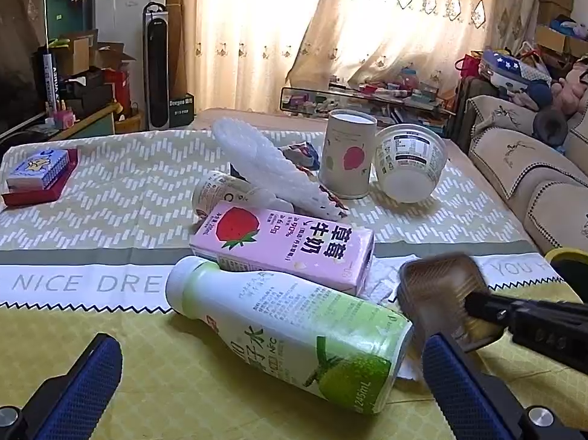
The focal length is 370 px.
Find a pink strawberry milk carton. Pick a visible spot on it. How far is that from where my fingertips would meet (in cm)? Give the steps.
Where the fingertips would meet: at (266, 334), depth: about 13.1 cm
Pink strawberry milk carton: at (329, 254), depth: about 23.2 cm
Ahead = object depth - fingertip depth = 23.2 - 13.1 = 10.1 cm
Right of the fingertips: about 4.0 cm
Down from the fingertips: about -2.4 cm
Distance = sqrt(ahead^2 + right^2 + down^2) = sqrt(10.1^2 + 4.0^2 + (-2.4)^2) = 11.1 cm
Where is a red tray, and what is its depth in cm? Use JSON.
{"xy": [17, 197], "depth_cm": 34.5}
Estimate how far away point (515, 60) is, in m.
1.816
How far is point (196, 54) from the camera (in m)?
2.614
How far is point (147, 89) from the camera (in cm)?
223.6
